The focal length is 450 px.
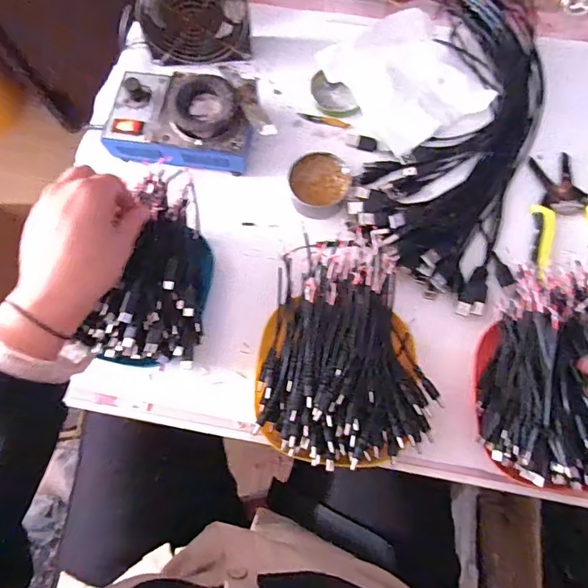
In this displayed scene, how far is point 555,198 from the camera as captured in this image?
1.500 ft

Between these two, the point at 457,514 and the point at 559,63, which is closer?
the point at 559,63

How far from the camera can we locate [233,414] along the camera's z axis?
41.8cm

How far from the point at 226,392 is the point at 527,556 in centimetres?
42.4

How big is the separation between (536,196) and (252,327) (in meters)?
0.319

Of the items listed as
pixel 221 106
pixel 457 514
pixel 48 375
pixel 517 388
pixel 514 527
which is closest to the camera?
pixel 48 375

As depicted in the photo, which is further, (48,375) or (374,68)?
(374,68)

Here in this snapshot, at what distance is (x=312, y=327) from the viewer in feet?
1.271

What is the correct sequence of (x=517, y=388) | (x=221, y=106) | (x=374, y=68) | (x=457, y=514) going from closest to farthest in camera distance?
(x=517, y=388) < (x=221, y=106) < (x=374, y=68) < (x=457, y=514)

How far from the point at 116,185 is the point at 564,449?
1.290 ft

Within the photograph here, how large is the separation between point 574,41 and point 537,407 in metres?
0.451

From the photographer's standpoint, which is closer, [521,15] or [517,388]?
[517,388]

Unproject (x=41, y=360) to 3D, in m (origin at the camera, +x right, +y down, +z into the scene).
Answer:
(-0.164, 0.043, 0.295)

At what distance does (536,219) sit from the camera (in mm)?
454

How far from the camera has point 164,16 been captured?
46.0 centimetres

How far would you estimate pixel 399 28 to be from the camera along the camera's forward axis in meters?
0.490

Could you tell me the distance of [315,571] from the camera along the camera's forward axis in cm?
33.1

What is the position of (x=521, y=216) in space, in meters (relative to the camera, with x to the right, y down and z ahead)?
(0.231, -0.079, 0.456)

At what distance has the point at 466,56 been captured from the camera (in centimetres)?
50.3

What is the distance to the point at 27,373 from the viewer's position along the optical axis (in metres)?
0.291

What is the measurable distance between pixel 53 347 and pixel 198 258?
15.5cm

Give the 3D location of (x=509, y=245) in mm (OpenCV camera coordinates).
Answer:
(213, -49, 448)

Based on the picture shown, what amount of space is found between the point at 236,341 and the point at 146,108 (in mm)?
267
